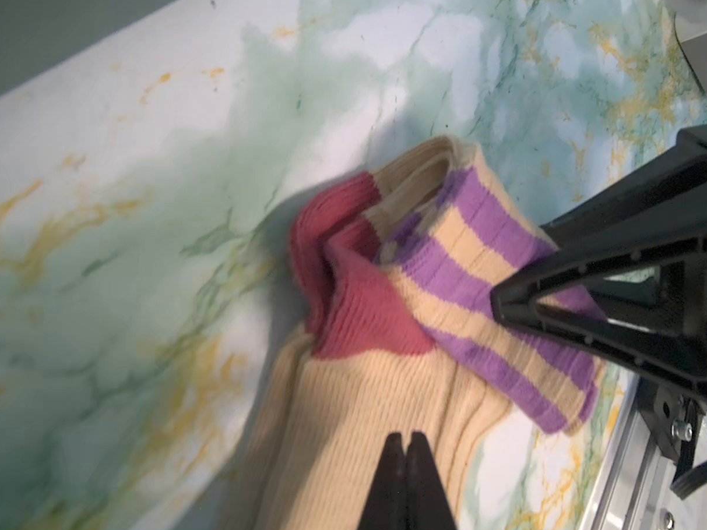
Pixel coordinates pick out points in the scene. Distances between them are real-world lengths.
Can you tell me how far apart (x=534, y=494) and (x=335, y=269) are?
0.141 meters

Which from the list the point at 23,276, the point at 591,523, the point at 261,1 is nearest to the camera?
the point at 23,276

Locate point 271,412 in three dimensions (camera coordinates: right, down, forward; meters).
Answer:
(-0.021, 0.036, 0.113)

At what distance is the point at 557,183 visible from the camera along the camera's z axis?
0.597 feet

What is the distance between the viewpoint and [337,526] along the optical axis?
4.49 inches

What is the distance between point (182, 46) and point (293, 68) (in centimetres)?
2.9

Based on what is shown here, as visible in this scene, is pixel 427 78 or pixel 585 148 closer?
pixel 427 78

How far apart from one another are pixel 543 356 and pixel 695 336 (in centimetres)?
4.4

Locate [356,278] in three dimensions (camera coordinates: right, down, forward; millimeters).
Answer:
(2, 3, 103)

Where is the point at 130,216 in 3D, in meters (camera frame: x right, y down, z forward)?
(-0.051, -0.011, 0.098)

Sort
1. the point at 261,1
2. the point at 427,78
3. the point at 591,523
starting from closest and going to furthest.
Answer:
the point at 261,1, the point at 427,78, the point at 591,523

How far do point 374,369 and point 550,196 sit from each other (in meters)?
0.124

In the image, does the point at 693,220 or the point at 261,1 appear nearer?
the point at 693,220

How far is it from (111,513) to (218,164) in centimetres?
7.8

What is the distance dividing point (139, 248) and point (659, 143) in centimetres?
30.9

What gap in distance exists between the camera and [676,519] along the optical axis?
235mm

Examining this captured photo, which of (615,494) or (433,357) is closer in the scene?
(433,357)

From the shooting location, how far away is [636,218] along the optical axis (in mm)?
105

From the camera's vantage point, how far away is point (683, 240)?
0.096m

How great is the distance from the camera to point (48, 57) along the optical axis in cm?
9.0

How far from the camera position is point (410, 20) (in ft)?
0.449

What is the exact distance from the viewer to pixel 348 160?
12.6 centimetres

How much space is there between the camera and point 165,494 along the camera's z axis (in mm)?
104
